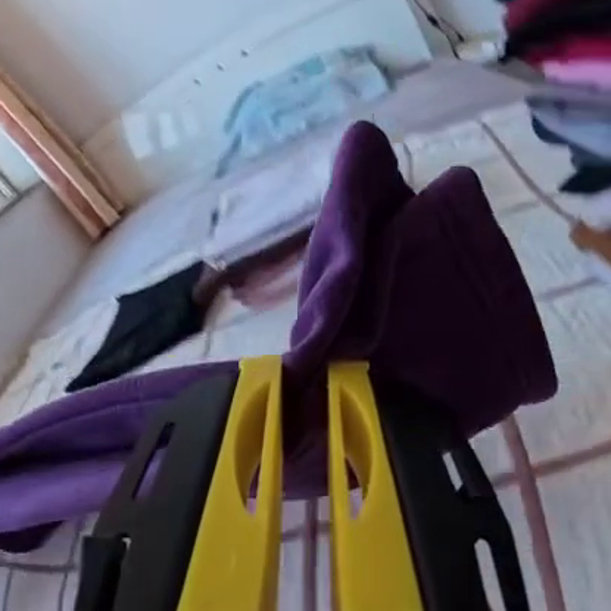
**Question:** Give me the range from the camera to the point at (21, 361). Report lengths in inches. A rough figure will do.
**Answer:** About 53 in from the camera.

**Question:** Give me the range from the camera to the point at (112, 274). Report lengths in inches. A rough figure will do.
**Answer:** About 56 in from the camera.

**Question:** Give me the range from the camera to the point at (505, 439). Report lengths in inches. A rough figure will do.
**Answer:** About 11 in from the camera.

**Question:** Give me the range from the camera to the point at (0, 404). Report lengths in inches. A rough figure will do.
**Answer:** About 44 in from the camera.

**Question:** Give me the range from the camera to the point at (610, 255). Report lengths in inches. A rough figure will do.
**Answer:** About 13 in from the camera.

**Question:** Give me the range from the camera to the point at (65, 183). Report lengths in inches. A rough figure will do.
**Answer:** About 77 in from the camera.

